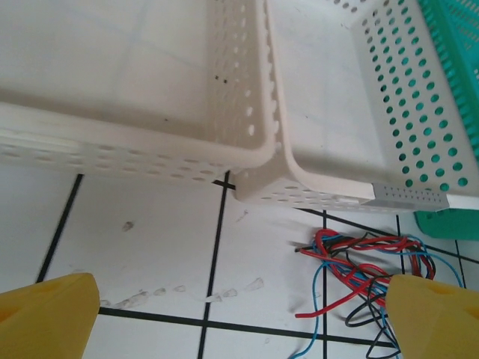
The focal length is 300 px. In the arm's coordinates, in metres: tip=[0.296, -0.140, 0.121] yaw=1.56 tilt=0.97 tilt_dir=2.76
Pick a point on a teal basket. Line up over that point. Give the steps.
Teal basket: at (446, 31)
Where the gripper would land: (157, 298)
Gap right in the picture: about 0.225 m
Gap up in the picture: about 0.242 m
Picture right, in the arm's axes = (cos(yaw), sin(yaw)) = (cos(1.56), sin(1.56)) = (0.011, 1.000)
Picture up, in the arm's axes = (-sin(yaw), cos(yaw)) = (-1.000, 0.011)
Move = gap right * picture right + gap up * picture up = 0.225 * (0.011, 1.000) + 0.242 * (-1.000, 0.011) = (-0.240, 0.228) m
Goal = tip + move = (0.296, -0.140) + (-0.240, 0.228) = (0.056, 0.088) m
Length of the move = sqrt((-0.240)^2 + 0.228^2) = 0.331 m
Lined up before moving (within 0.02 m)? 0.331 >= 0.02, so no
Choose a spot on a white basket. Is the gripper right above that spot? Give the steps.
White basket: at (358, 78)
Where the gripper would land: (157, 298)
Gap right in the picture: about 0.214 m
Gap up in the picture: about 0.257 m
Picture right, in the arm's axes = (cos(yaw), sin(yaw)) = (cos(1.56), sin(1.56)) = (0.011, 1.000)
Picture up, in the arm's axes = (-sin(yaw), cos(yaw)) = (-1.000, 0.011)
Move = gap right * picture right + gap up * picture up = 0.214 * (0.011, 1.000) + 0.257 * (-1.000, 0.011) = (-0.255, 0.217) m
Goal = tip + move = (0.296, -0.140) + (-0.255, 0.217) = (0.041, 0.077) m
Length of the move = sqrt((-0.255)^2 + 0.217^2) = 0.335 m
Lined up (within 0.02 m)? 0.335 >= 0.02, so no
